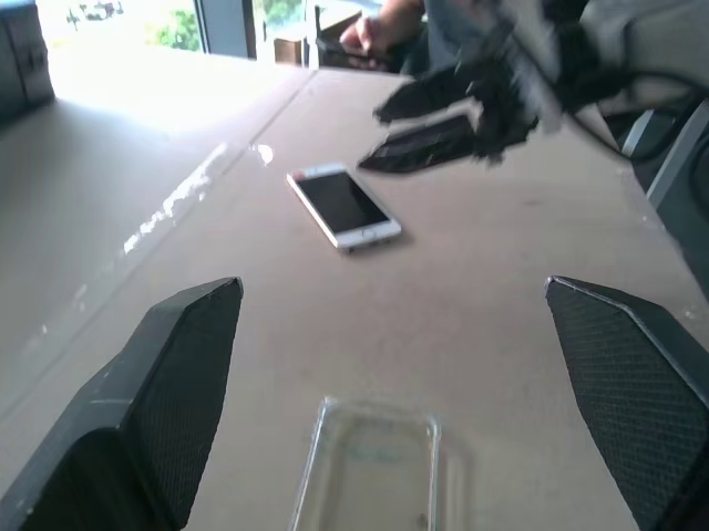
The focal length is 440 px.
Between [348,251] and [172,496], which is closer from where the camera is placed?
[172,496]

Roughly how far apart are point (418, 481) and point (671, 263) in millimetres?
259

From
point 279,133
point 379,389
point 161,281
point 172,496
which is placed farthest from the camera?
point 279,133

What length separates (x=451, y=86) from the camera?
256 millimetres

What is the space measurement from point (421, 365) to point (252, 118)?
35.2cm

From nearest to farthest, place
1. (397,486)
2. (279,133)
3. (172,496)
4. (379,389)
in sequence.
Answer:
1. (172,496)
2. (397,486)
3. (379,389)
4. (279,133)

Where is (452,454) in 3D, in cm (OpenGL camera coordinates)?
(4.5, -8.6, -19.9)

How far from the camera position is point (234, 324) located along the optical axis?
0.316 ft

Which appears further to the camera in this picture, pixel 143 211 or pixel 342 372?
pixel 143 211

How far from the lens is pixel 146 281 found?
0.276 metres

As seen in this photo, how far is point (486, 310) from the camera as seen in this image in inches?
10.80

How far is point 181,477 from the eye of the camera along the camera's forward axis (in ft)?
0.220

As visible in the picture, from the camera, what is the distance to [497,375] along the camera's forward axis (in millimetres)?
236

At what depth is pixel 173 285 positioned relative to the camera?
27.4 cm

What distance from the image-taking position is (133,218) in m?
0.326

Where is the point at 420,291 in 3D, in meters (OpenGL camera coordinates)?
(0.043, -0.016, -0.287)

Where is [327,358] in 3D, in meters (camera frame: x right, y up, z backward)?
(-0.015, -0.051, -0.241)

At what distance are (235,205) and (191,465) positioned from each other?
0.294 metres

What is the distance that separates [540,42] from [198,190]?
269 mm

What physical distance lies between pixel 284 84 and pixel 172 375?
0.560 meters

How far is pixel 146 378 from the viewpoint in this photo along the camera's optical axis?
6.1 centimetres

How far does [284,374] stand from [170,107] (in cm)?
38.9

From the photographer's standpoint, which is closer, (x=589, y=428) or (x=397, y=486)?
(x=589, y=428)
